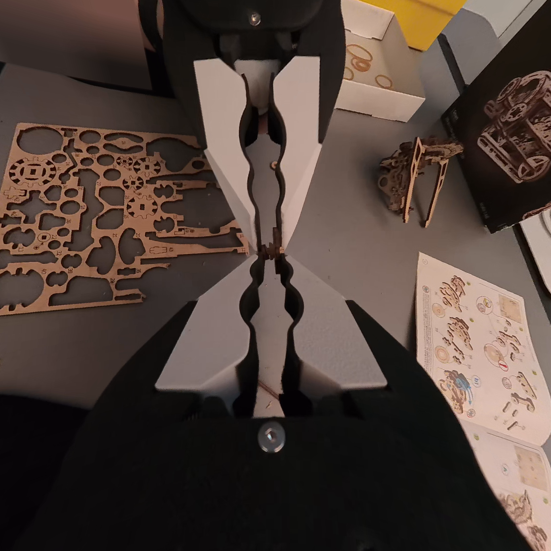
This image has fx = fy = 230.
What distance separates the dark kit box seen at (507, 127) from the white cardboard box seen at (378, 71) (centimetres)? -> It comes to 19.7 centimeters.
What distance separates the point at (494, 331) from the half-built wooden model seen at (397, 174) (centimetres)? -> It comes to 19.3 centimeters.
What distance separates the point at (292, 84) from the point at (277, 230) (centimetres)? -> It comes to 7.7 centimeters.
What distance separates the point at (141, 362) from the point at (174, 222) (centimetres)? -> It comes to 15.3 centimeters.
What distance separates the point at (481, 7) from the point at (248, 43) (centimetres)? -> It comes to 357.9 centimeters.
The white cardboard box seen at (378, 71) and the dark kit box seen at (507, 127): which of them is farther from the lens? -> The white cardboard box is the more distant one.
